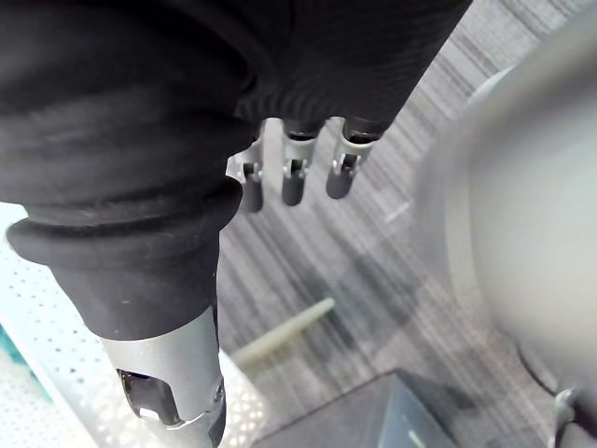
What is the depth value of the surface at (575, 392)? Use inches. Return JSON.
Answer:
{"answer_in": 7.9}
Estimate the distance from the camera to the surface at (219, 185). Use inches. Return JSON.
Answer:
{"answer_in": 2.5}
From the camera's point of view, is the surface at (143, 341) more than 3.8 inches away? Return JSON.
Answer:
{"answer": false}
